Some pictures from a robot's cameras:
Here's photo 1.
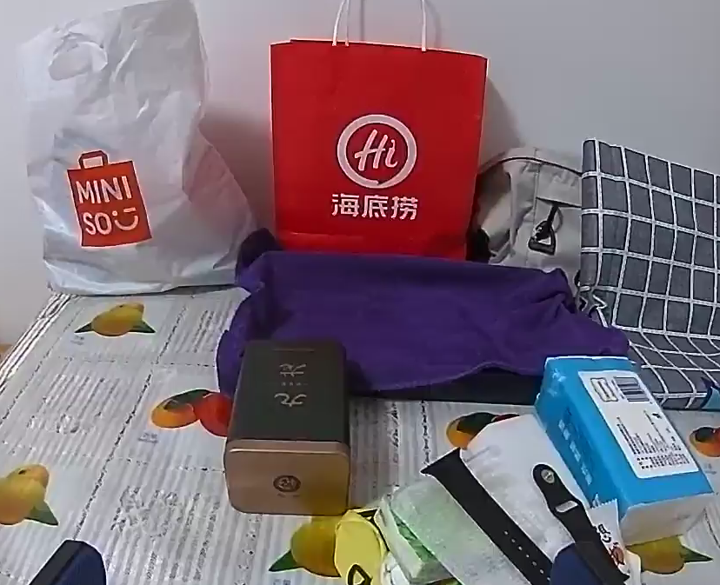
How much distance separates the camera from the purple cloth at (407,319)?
~56.5 centimetres.
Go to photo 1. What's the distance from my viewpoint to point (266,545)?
~31.7 centimetres.
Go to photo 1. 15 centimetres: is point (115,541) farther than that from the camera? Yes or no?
Yes.
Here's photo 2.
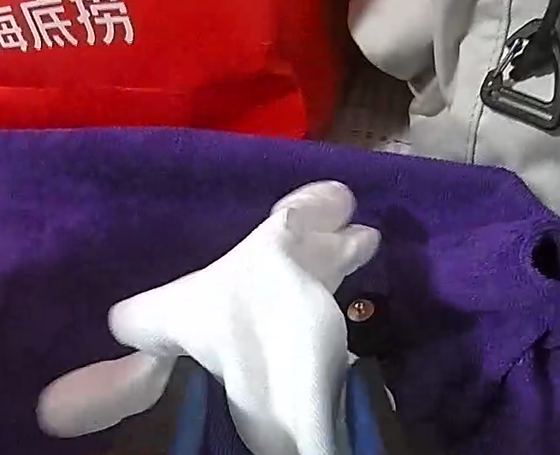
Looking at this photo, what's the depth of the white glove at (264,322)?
~12.2 centimetres.
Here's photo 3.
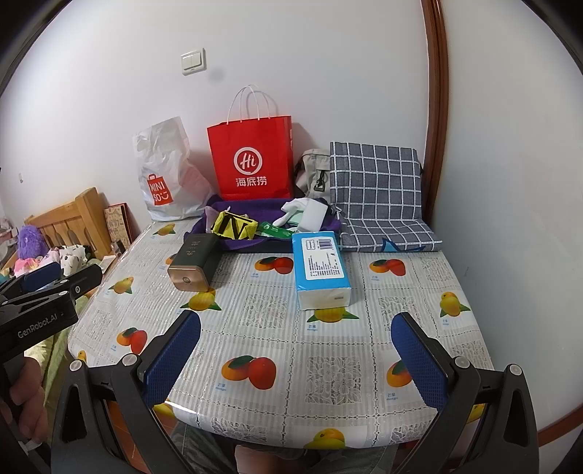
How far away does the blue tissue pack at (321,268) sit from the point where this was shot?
~38.5 centimetres.
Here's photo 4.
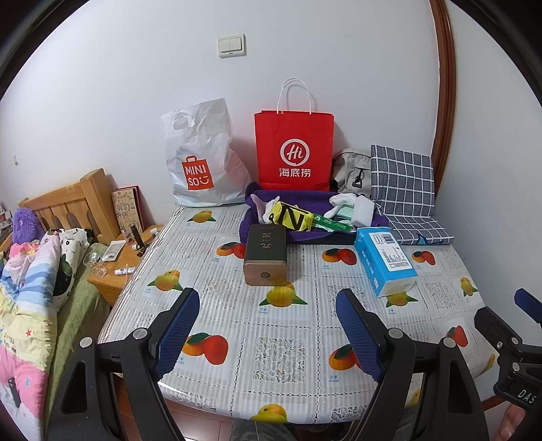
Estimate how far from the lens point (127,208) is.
~79.1 centimetres.
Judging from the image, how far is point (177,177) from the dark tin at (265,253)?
~39.1 centimetres.
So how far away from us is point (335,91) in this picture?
~54.3 centimetres.
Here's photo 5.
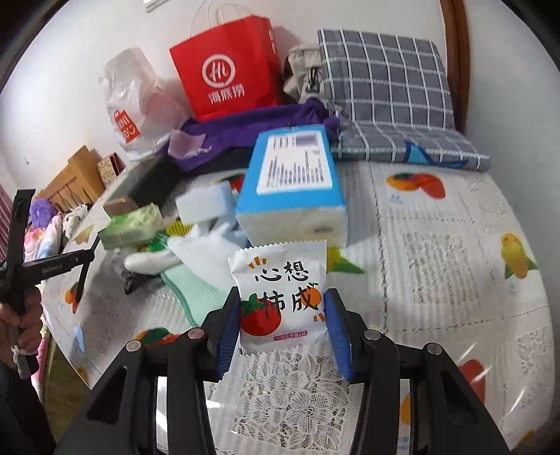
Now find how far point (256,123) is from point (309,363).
~47.4 centimetres.
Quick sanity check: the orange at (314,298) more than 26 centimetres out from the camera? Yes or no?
No.
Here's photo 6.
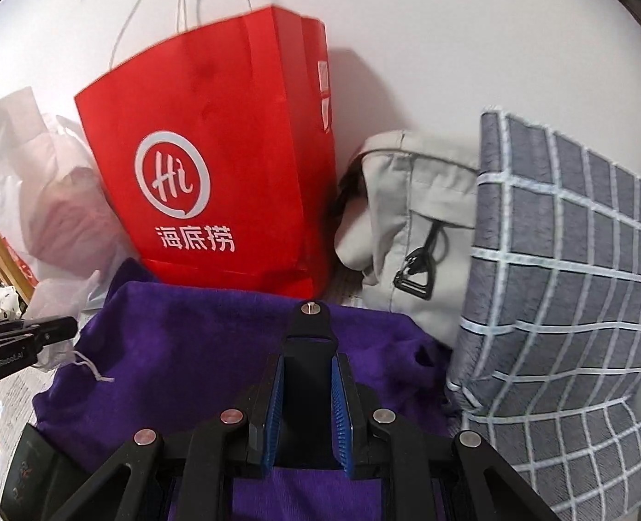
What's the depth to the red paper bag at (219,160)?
~19.7 centimetres.
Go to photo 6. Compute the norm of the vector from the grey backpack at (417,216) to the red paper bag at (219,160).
~15.5 centimetres.
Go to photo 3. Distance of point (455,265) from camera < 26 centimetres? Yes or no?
No.
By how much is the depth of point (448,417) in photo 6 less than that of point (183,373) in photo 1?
30.2 centimetres.
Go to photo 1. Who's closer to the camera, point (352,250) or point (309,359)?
Point (309,359).
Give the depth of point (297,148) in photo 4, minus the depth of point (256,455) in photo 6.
50.9 centimetres.
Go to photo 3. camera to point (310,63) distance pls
~51.9 centimetres.
